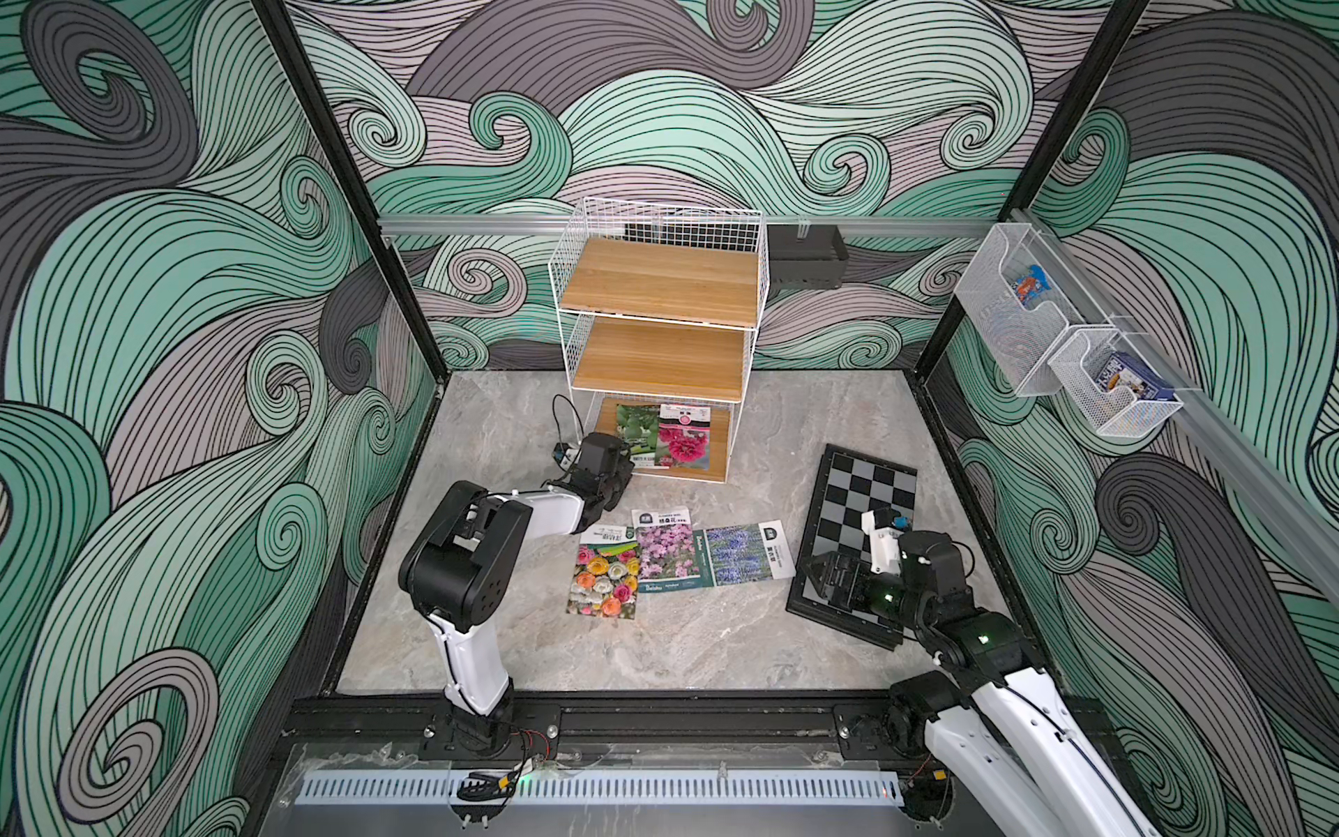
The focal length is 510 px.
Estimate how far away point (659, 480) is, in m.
1.042
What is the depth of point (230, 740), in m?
0.665
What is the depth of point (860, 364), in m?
1.274
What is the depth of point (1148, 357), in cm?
67.2
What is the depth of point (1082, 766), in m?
0.456
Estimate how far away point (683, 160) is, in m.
0.893
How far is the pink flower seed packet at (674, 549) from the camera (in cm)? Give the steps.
Edges: (670, 507), (677, 591)
True size ~ 15.8 cm
Size in pixels = sqrt((677 - 670)**2 + (591 - 507)**2) = 84 px
Distance from the camera = focal length * true size / size in pixels = 510 * 15.8 / 84 = 95.9 cm
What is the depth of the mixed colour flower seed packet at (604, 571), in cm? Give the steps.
Edges: (571, 570), (637, 572)
True size ~ 11.8 cm
Size in pixels = sqrt((637 - 571)**2 + (572 - 570)**2) = 66 px
Distance from the camera = focal length * true size / size in pixels = 510 * 11.8 / 66 = 91.2 cm
